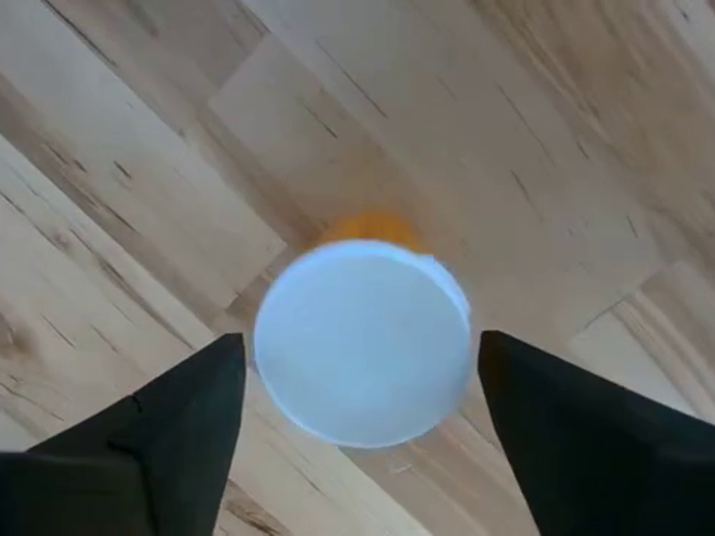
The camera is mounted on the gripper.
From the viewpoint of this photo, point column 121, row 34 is 14.1 cm away.
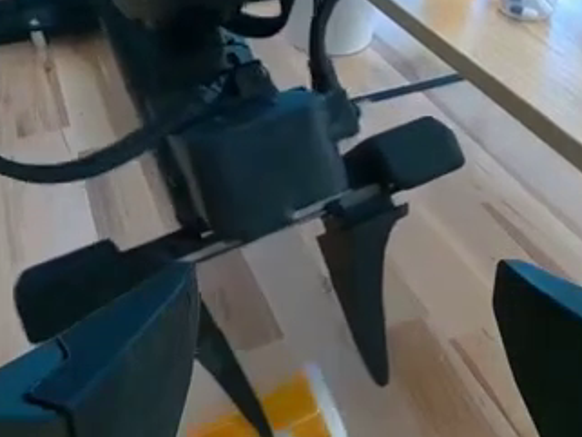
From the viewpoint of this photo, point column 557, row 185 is 45.0 cm away.
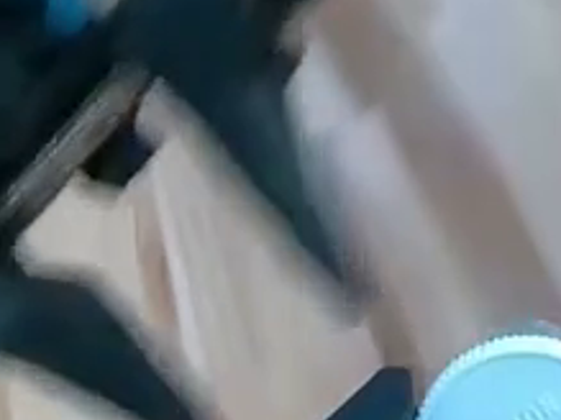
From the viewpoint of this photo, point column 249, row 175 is 19.7 cm away.
